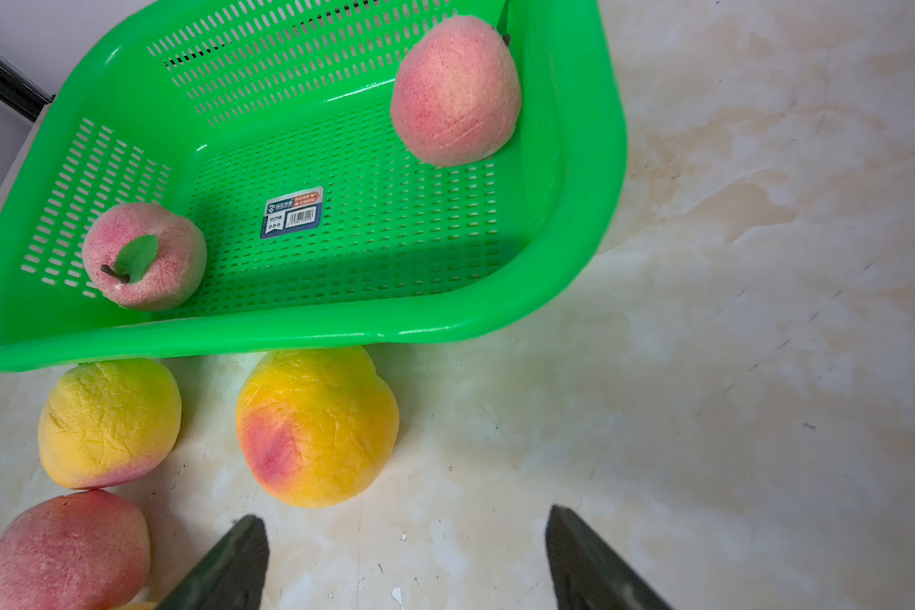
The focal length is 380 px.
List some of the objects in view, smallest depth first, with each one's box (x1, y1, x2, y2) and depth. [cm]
1. yellow peach: [237, 347, 399, 508]; 16.0 cm
2. pink peach: [391, 16, 522, 167]; 20.6 cm
3. yellow peach: [38, 358, 181, 489]; 21.2 cm
4. pink peach: [82, 203, 206, 312]; 28.0 cm

